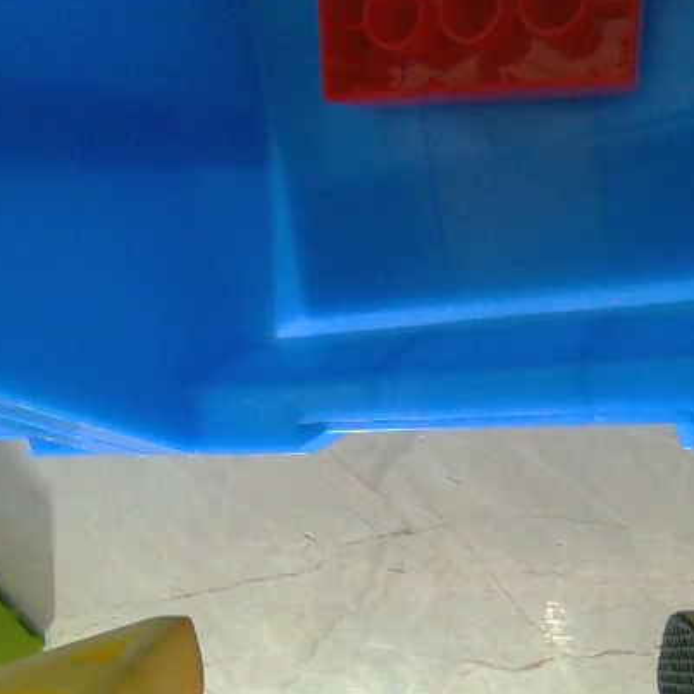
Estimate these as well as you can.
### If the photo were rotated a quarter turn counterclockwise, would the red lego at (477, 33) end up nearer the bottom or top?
top

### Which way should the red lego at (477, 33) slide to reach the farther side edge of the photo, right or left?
left

